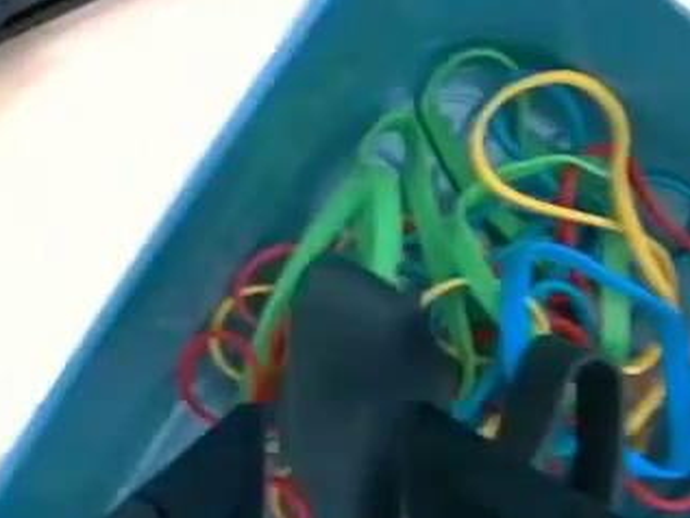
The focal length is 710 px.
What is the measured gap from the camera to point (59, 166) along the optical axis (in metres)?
0.192

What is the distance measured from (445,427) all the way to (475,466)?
14 millimetres

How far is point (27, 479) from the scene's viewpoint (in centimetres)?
12.2

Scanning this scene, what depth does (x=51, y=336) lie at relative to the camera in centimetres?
19.1

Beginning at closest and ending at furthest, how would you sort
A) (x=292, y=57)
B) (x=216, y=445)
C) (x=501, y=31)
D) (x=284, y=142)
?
1. (x=216, y=445)
2. (x=292, y=57)
3. (x=284, y=142)
4. (x=501, y=31)

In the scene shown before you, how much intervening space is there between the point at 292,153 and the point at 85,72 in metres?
0.075

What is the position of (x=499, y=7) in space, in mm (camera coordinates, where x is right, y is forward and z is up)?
(34, 171, 57)

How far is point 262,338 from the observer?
179 millimetres

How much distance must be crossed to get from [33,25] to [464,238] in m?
0.130

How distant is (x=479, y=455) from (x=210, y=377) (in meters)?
0.114

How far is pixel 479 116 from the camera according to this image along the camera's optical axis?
176mm

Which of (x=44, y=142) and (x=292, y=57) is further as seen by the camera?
(x=44, y=142)

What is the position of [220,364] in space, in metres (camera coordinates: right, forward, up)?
(-0.033, 0.183, -0.028)

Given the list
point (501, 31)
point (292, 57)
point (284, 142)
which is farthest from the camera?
point (501, 31)

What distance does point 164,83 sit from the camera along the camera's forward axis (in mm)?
195

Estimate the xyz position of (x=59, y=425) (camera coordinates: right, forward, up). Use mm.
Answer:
(-52, 121, -30)

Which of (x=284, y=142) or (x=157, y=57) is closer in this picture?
(x=284, y=142)

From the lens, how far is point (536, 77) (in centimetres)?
18.1

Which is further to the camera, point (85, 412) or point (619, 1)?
point (619, 1)

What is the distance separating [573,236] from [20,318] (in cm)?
15.0

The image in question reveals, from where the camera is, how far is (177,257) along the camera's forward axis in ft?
0.422

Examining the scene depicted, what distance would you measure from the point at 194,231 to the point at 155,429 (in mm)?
80

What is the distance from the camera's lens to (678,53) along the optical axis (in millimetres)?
162
